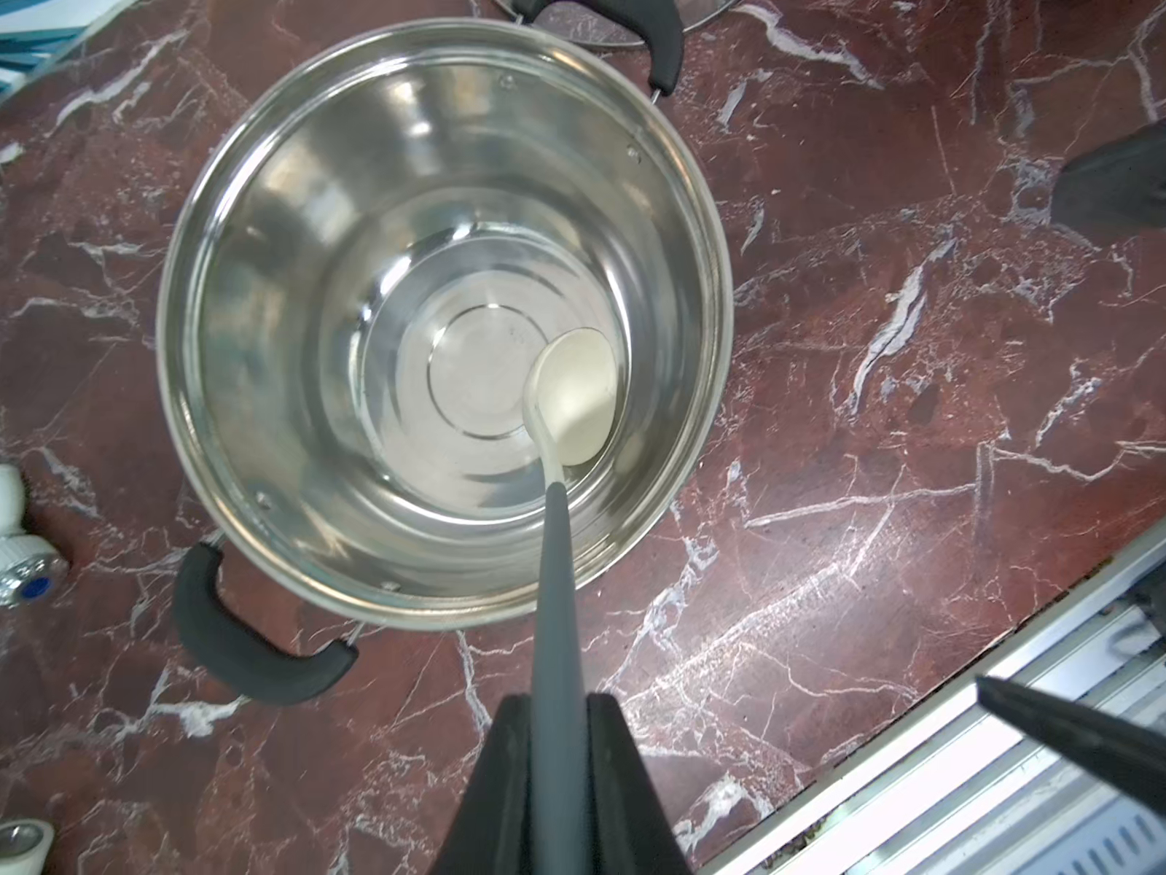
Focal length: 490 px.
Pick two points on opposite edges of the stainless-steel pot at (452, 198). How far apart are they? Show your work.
Physical size ~ 25.7 cm
Edge pixels: (158, 324), (731, 324)
Apparent size = 731 - 158 = 573 px
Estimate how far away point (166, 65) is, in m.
0.372
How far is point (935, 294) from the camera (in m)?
0.322
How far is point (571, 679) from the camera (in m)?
0.090
